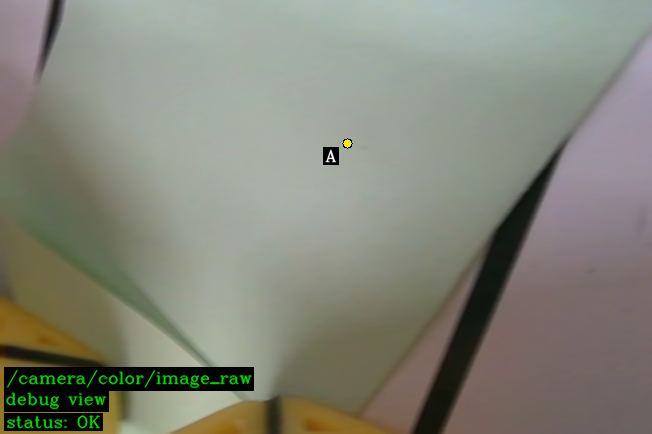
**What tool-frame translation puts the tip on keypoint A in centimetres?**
1.1 cm to the right; 4.7 cm up; 1.5 cm forward

